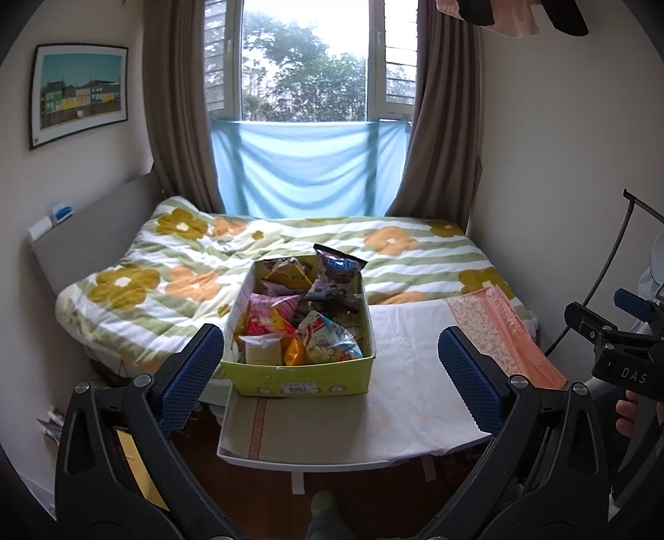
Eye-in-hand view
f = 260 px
Determine whether the white cloth near x=411, y=399 is positioned farther from the camera than point x=166, y=144.
No.
How long would a straight line from the white cloth near x=411, y=399 to point x=166, y=144 be in metres? Reply in plain English.
The estimated distance from point x=166, y=144 to the white cloth near x=411, y=399 is 1.83 metres.
Tell me the distance from the viewpoint to the yellow-green box near x=298, y=379. In metres, please. Reply in plain English.
In camera coordinates, the yellow-green box near x=298, y=379 has a depth of 0.37 metres.
What depth would a depth sensor at the camera report for point x=332, y=96 in metres? Reply in plain English.
From where the picture was taken, point x=332, y=96 is about 1.47 metres away.
What distance is point x=474, y=141 from the camera at in metres? Reply in plain English.
Relative to the camera, point x=474, y=141 sits at a depth of 1.35 metres.
Are the camera and point x=313, y=237 less than 0.7 metres apart?
No.
Say the depth of point x=330, y=187. In metres, please. Reply in plain English.
The depth at point x=330, y=187 is 1.75 metres.
Guess how far point x=455, y=258 is from the lens. In metres, please. Reply in plain English.
Point x=455, y=258 is at a depth of 1.19 metres.
